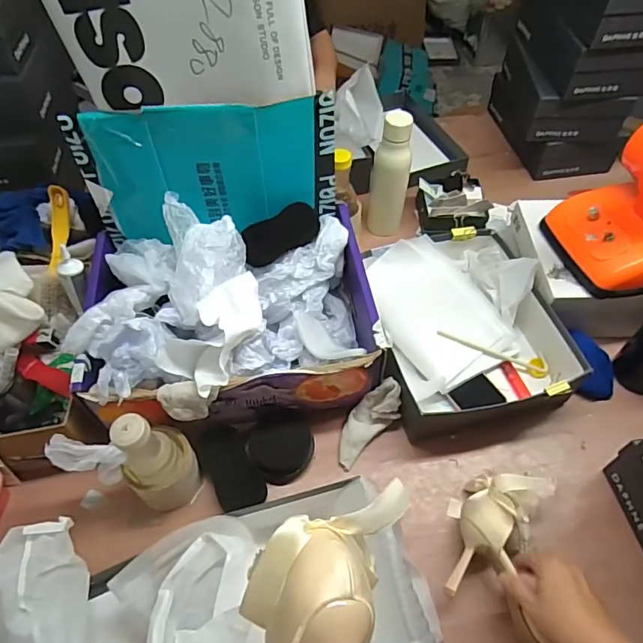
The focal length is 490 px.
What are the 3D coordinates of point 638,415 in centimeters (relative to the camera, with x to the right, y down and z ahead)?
(46.5, 13.8, 72.4)

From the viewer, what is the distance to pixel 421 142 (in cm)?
111.3

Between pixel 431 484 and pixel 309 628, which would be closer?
pixel 309 628

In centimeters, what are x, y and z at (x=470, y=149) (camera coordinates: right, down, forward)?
(37.8, -43.7, 125.0)

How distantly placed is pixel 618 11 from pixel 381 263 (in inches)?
20.91

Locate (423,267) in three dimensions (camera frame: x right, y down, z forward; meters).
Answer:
(0.167, -0.089, 0.808)

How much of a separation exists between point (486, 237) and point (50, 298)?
727mm

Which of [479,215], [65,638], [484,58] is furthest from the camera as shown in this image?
[484,58]

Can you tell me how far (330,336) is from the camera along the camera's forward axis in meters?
0.74

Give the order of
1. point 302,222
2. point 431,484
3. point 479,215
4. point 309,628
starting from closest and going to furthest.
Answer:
point 309,628
point 431,484
point 302,222
point 479,215

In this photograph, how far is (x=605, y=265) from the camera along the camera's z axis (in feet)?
2.32

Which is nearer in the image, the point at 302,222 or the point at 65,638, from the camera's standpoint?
the point at 65,638

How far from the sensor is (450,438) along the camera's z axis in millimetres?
717

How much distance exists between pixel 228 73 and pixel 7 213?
473 millimetres

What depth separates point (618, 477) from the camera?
651 mm

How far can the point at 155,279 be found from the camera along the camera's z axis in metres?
0.69

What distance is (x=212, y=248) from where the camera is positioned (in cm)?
68.6

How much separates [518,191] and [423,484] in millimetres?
770

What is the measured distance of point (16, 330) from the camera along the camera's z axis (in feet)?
2.38

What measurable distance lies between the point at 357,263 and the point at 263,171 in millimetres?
189

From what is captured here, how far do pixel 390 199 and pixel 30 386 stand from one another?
674 mm

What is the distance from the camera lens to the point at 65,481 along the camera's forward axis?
72.3 centimetres

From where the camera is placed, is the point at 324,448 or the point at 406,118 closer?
the point at 324,448
